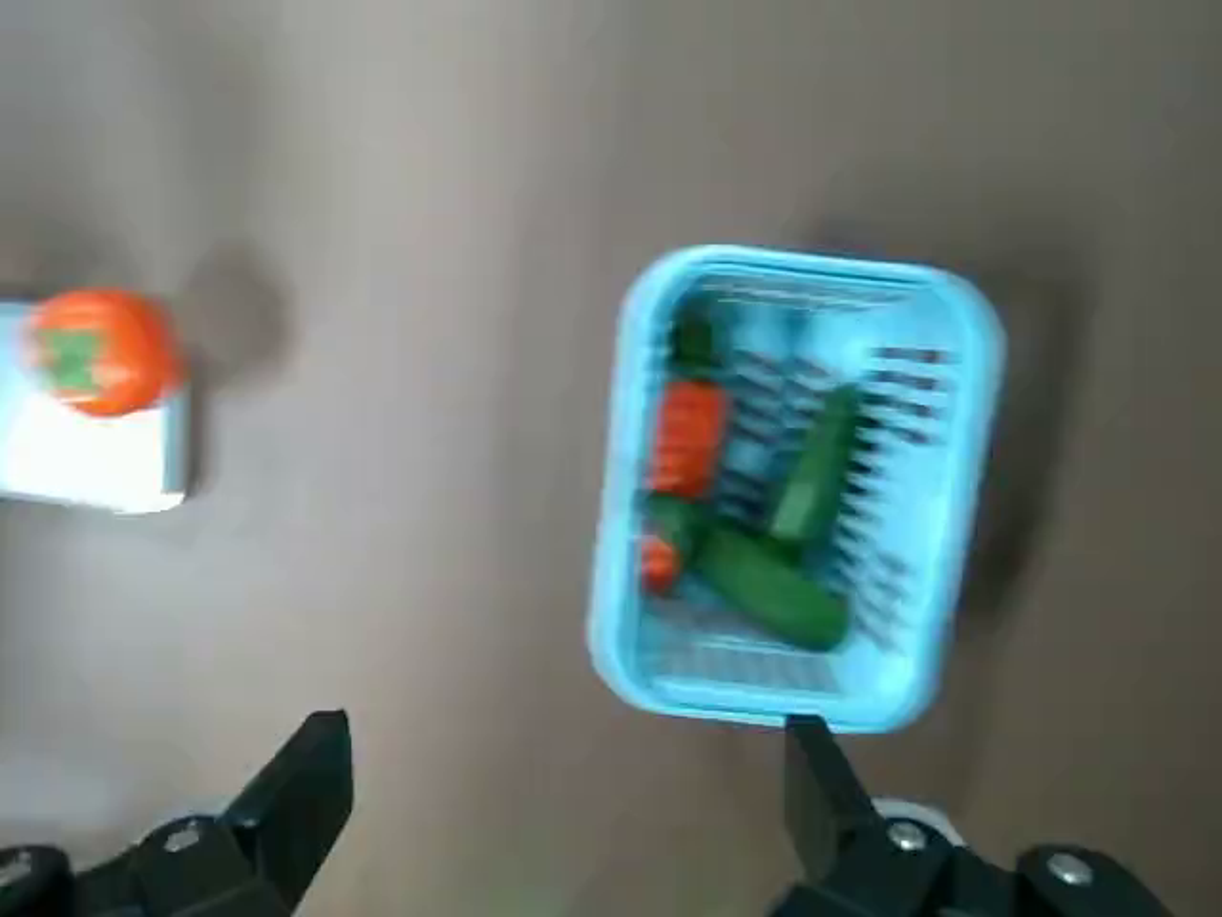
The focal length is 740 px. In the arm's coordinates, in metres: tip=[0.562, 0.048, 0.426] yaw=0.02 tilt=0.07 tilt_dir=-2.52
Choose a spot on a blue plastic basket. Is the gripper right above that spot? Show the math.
Blue plastic basket: at (900, 650)
Where the gripper would land: (626, 484)
Gap right in the image ~ 0.166 m
Gap up in the image ~ -0.105 m
Image right, in the arm's axes = (cos(yaw), sin(yaw)) = (cos(0.02), sin(0.02)) = (1.000, 0.020)
Image up, in the arm's axes = (-sin(yaw), cos(yaw)) = (-0.020, 1.000)
Move = gap right * image right + gap up * image up = 0.166 * (1.000, 0.020) + (-0.105) * (-0.020, 1.000) = (0.168, -0.102) m
Target = tip + move = (0.562, 0.048) + (0.168, -0.102) = (0.730, -0.054) m
Length of the move = sqrt(0.168**2 + (-0.102)**2) = 0.197 m
Lined up (within 0.02 m)? 0.197 >= 0.02, so no
